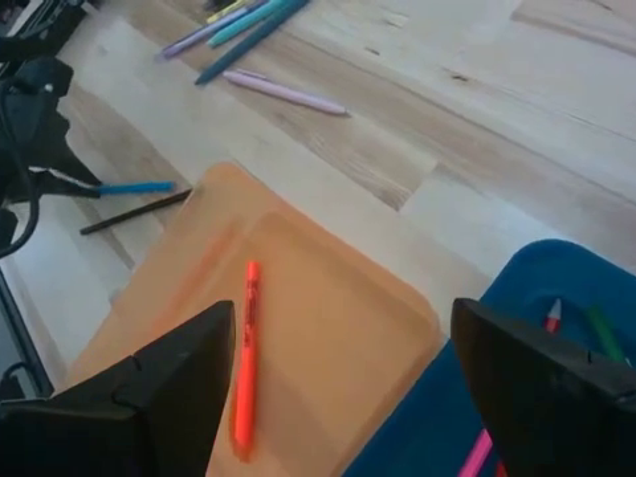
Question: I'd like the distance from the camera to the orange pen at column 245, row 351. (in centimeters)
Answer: ~30.5cm

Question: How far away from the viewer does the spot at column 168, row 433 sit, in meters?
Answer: ~0.067m

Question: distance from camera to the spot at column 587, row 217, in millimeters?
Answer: ~247mm

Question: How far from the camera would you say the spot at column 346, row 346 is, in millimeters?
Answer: ~284mm

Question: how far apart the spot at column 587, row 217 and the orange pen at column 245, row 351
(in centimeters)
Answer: ~23.1cm

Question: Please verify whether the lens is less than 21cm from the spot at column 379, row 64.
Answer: no

